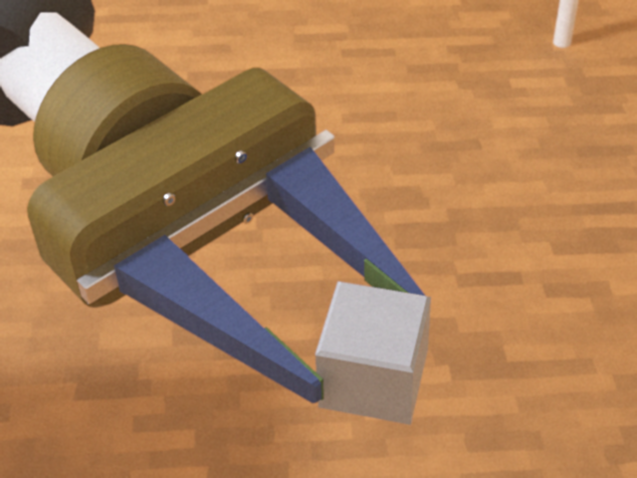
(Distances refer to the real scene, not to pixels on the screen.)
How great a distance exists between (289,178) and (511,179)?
1213mm

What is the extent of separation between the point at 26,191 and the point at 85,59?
1177 mm

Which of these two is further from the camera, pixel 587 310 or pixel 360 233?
pixel 587 310

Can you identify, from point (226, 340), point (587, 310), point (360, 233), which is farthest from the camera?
point (587, 310)

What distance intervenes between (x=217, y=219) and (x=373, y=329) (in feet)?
0.303

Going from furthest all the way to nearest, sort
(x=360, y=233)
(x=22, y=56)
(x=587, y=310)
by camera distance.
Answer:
(x=587, y=310)
(x=22, y=56)
(x=360, y=233)

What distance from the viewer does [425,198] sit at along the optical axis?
1594 millimetres

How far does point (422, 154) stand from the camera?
166.9cm

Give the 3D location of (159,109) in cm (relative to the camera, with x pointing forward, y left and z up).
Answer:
(45.7, 6.3, 5.1)

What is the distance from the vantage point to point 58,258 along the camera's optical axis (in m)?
0.432

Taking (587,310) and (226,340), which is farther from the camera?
(587,310)

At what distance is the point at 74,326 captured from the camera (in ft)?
4.604

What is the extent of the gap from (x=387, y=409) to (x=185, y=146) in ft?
0.422

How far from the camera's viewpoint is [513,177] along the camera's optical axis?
1.631m

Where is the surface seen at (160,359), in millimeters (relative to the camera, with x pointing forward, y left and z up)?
(1363, 186, -143)

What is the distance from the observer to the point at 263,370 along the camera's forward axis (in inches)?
15.77

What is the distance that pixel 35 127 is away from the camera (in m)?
0.467

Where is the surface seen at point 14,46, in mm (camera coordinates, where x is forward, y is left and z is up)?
(494, 130, 82)

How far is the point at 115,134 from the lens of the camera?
17.66 inches

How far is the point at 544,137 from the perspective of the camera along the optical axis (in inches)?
67.06

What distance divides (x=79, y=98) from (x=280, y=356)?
139mm

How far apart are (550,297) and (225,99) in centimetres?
105.0
